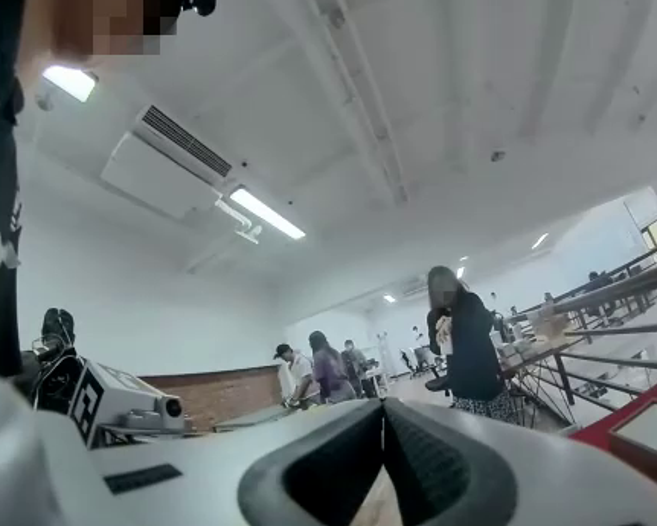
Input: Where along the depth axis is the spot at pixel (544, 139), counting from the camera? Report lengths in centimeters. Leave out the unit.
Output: 264
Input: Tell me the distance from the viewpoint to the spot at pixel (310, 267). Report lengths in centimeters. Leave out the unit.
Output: 439
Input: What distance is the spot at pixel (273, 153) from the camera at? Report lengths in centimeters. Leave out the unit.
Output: 264
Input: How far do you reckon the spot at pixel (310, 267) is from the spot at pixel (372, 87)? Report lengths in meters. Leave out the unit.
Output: 3.10
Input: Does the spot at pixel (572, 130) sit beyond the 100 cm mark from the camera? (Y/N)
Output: Y
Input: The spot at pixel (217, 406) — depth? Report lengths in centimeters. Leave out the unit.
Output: 275
